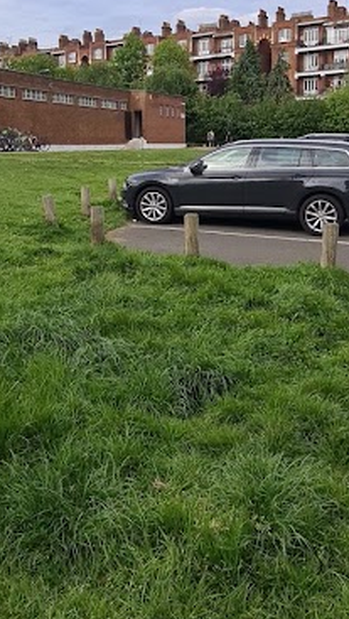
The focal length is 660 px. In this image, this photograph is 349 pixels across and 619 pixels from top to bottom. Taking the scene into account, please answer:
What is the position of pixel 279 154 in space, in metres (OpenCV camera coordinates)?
(1.66, -2.48, 10.17)

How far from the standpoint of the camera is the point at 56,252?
7.78m

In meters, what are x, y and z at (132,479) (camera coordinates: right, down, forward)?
(-0.20, 0.78, 3.31)

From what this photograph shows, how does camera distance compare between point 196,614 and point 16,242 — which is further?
point 16,242

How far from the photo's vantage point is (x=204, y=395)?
4147 mm

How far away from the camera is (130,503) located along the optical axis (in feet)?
10.3

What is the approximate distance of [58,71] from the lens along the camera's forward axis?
76.6 metres

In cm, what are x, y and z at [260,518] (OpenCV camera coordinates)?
(37, 87, 299)

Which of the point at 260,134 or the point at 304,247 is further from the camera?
the point at 260,134

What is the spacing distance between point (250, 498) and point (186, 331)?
211 centimetres

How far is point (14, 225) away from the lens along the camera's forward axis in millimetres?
9765

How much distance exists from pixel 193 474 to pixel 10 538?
0.86 metres

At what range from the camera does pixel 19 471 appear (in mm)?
3343

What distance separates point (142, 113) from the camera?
59579mm

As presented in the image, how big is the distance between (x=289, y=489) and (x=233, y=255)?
213 inches

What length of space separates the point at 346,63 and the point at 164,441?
79.5 metres

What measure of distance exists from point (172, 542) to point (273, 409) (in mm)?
1212

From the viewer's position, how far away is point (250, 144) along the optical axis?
10446 millimetres

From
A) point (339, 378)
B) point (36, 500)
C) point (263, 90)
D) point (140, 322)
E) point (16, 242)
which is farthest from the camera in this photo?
point (263, 90)

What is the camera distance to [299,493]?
3118 millimetres

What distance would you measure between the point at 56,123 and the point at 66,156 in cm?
1829

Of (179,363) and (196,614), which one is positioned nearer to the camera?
(196,614)

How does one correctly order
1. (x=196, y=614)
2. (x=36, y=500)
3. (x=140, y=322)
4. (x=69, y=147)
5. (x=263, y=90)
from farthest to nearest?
(x=263, y=90) → (x=69, y=147) → (x=140, y=322) → (x=36, y=500) → (x=196, y=614)
